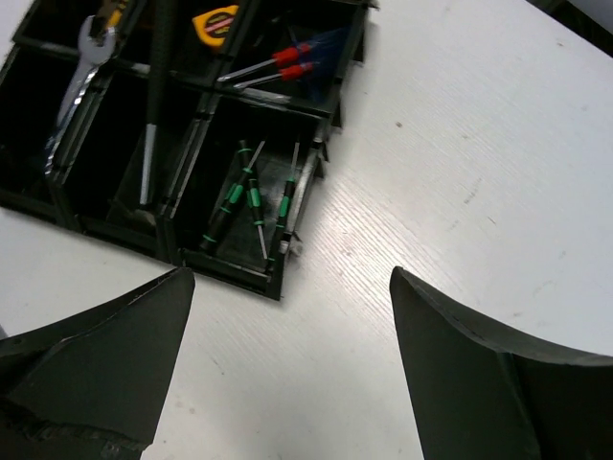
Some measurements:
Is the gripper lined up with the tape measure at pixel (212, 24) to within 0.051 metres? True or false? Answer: False
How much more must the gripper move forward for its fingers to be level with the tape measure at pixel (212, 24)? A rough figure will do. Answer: The fingertips would come level with the tape measure at pixel (212, 24) after a forward move of 40 centimetres.
